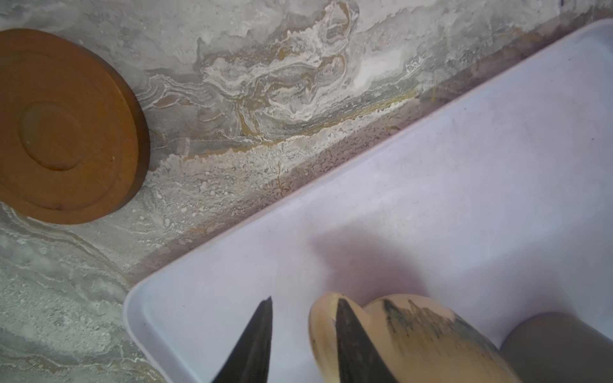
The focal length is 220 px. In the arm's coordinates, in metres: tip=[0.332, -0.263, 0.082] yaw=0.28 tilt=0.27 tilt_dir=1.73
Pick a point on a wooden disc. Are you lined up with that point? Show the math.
Wooden disc: pixel (66, 125)
Where the gripper would land: (301, 242)
Error right in the image ≈ -0.147 m
Error up in the image ≈ 0.079 m
Image right, in the arm's axes = (cos(yaw), sin(yaw)) = (cos(0.28), sin(0.28)) = (0.961, 0.276)
Image up, in the arm's axes = (-sin(yaw), cos(yaw)) = (-0.276, 0.961)
Move = error right × image right + error up × image up = -0.147 × (0.961, 0.276) + 0.079 × (-0.276, 0.961) = (-0.163, 0.035) m
Target = tip + move = (0.332, -0.263) + (-0.163, 0.035) = (0.169, -0.228) m
Distance to move = √((-0.163)² + 0.035²) = 0.167 m
Lined up (within 0.02 m)? 0.167 ≥ 0.02, so no
